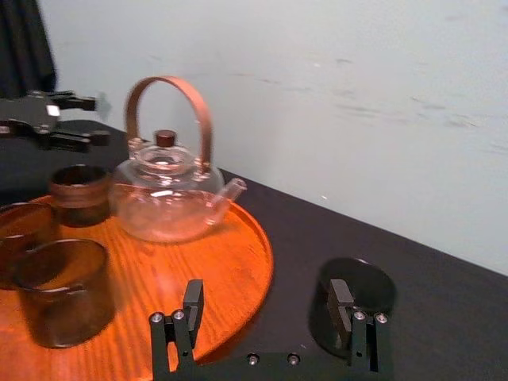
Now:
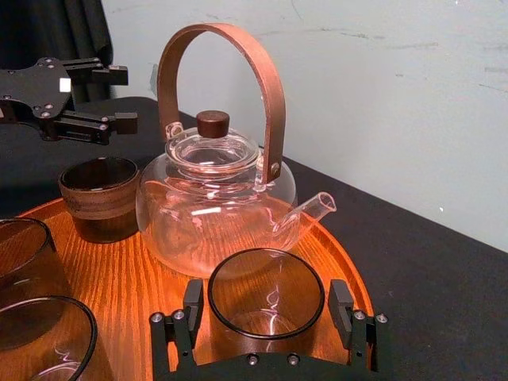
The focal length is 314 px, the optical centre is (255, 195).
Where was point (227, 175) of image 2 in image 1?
[176, 171]
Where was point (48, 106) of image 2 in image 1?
[44, 125]
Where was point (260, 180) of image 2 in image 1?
[198, 173]
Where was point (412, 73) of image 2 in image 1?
[298, 106]
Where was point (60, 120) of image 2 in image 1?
[54, 135]
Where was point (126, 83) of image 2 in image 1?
[93, 109]
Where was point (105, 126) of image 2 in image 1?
[88, 140]
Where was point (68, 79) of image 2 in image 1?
[55, 106]
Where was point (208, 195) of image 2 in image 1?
[163, 184]
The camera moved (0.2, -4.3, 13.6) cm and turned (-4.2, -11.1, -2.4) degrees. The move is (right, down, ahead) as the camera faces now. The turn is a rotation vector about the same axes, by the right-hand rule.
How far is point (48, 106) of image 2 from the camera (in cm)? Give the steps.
Match in image 1: (44, 125)
Lens distortion: small
Corrected for the turn = (44, 125) rotated by (4.2, 11.1, 2.4) degrees = (123, 102)
Shift in x = 123 - 48 = 75 px
Pixels from centre = 123 - 255 = -132 px
Depth = (focal length * move right - pixels from centre * move ahead) / shift = (314 * 0.2 - (-132) * 13.6) / 75 = (62.8 - (-1795.2)) / 75 = 1858 / 75 = 24.8 cm
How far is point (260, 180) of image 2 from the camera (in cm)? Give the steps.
Match in image 1: (198, 173)
Lens distortion: small
Corrected for the turn = (198, 173) rotated by (4.2, 11.1, 2.4) degrees = (261, 149)
Shift in y = 149 - 180 = -31 px
Pixels from centre = 149 - 195 = -46 px
Depth = (focal length * move down - pixels from centre * move ahead) / shift = (314 * (-4.3) - (-46) * 13.6) / (-31) = (-1350.2 - (-625.6)) / (-31) = -724.6 / (-31) = 23.4 cm
